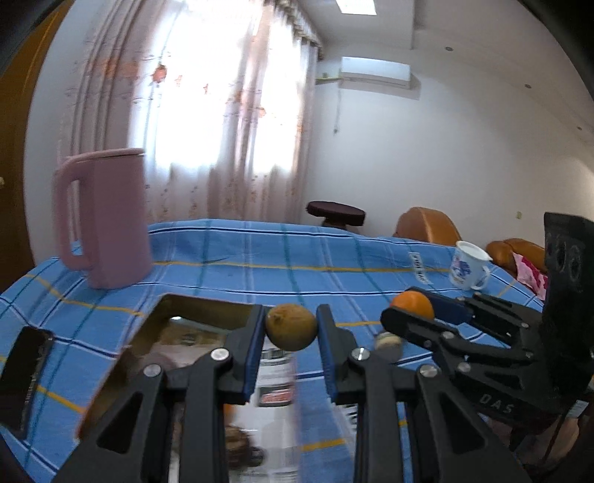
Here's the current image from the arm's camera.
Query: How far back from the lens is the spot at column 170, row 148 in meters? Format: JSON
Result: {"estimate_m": 0.918}
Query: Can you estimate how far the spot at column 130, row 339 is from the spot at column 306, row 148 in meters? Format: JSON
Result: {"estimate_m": 2.479}
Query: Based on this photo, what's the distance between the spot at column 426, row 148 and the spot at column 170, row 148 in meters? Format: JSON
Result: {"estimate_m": 2.440}
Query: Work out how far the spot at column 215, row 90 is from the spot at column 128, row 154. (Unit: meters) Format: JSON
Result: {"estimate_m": 1.122}
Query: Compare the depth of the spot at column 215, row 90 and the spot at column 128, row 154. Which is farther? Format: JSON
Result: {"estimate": "spot at column 215, row 90"}
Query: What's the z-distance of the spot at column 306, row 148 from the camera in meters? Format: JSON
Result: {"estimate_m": 2.285}
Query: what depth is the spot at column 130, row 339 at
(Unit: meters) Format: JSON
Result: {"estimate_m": 0.153}
